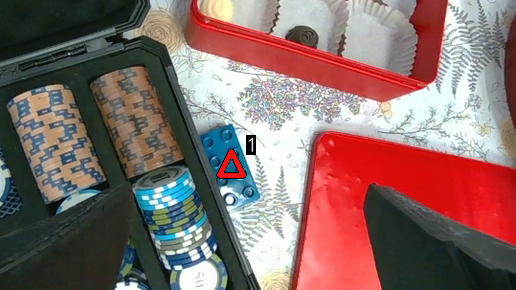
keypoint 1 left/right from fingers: 0.017 m left
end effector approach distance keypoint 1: 0.116 m
